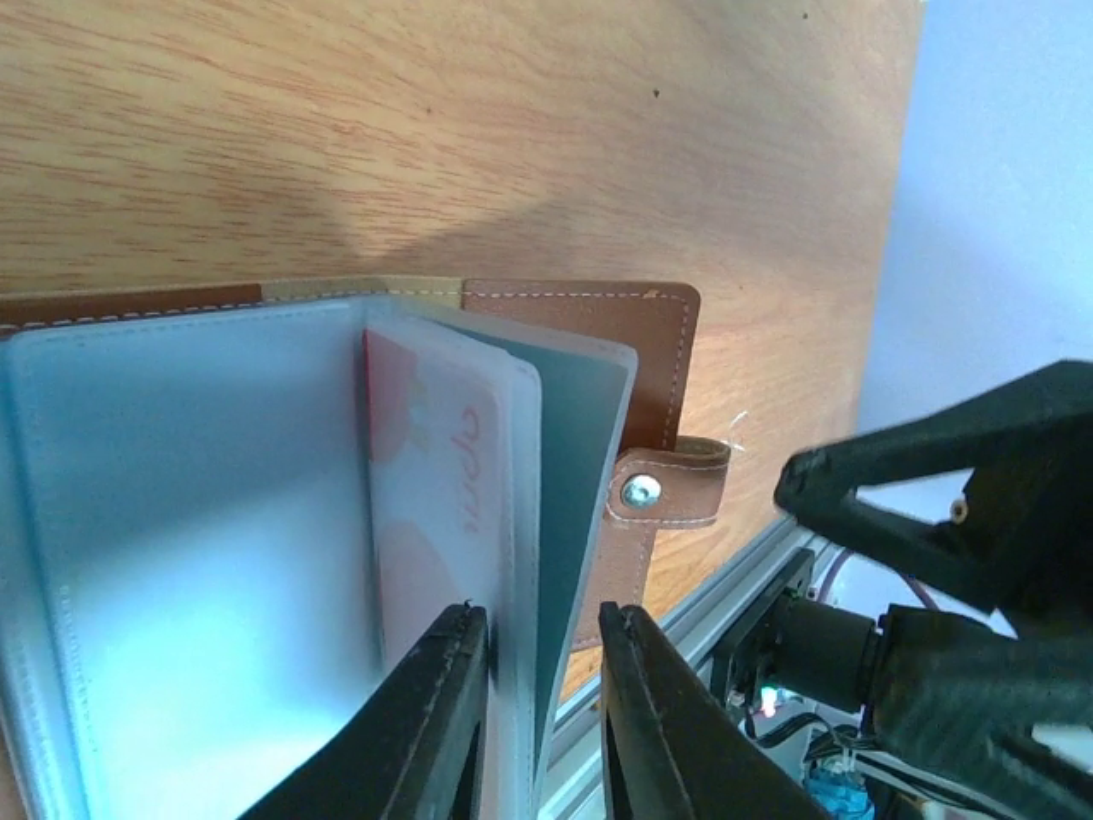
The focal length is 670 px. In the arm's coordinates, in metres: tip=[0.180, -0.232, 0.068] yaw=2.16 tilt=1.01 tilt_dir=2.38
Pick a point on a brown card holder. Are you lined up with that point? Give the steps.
Brown card holder: pixel (670, 474)
Spot straight below the gripper: (536, 638)
Gap right in the image: about 0.072 m
Gap up in the image: about 0.000 m
Image right, in the arm's axes = (cos(yaw), sin(yaw)) = (cos(2.16), sin(2.16)) = (-0.556, 0.831)
Image up, in the arm's axes = (-sin(yaw), cos(yaw)) = (-0.831, -0.556)
Move = gap right * image right + gap up * image up = 0.072 * (-0.556, 0.831) + 0.000 * (-0.831, -0.556) = (-0.040, 0.060) m
New position = tip + move = (0.180, -0.232) + (-0.040, 0.060) = (0.140, -0.172) m
Length of the move = sqrt((-0.040)^2 + 0.060^2) = 0.072 m
Lined up (within 0.02 m)? 0.072 >= 0.02, so no
